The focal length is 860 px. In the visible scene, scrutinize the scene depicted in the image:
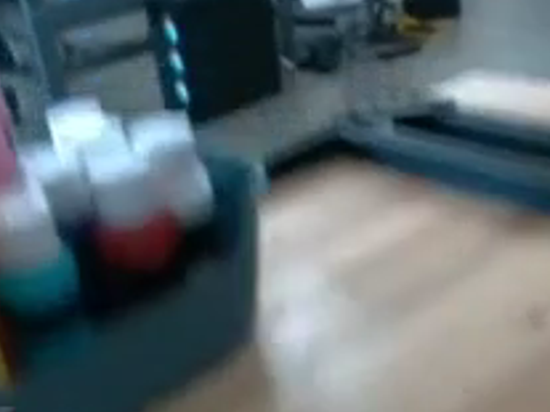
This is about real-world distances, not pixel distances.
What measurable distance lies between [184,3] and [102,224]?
10.481ft

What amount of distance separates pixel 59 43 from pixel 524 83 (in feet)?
10.038

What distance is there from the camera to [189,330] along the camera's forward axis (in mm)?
362

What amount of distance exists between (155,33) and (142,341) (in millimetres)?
3314

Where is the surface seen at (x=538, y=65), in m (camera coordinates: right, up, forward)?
(1.008, 0.530, 3.461)

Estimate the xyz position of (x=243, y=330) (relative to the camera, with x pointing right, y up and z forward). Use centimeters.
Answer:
(-1.5, -5.8, 39.2)

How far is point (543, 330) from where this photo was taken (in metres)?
0.384

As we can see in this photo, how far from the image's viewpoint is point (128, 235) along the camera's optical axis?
350 millimetres

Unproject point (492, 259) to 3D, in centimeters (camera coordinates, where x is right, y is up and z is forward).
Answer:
(11.2, -2.9, 45.1)

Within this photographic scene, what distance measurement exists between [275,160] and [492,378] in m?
0.263

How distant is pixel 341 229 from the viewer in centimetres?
50.7

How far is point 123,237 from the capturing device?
1.147ft

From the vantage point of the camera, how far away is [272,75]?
12.241 feet

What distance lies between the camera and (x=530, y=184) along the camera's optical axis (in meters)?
0.498

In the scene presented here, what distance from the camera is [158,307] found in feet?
1.126

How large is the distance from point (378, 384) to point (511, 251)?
0.134 m

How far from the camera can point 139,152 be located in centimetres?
36.3
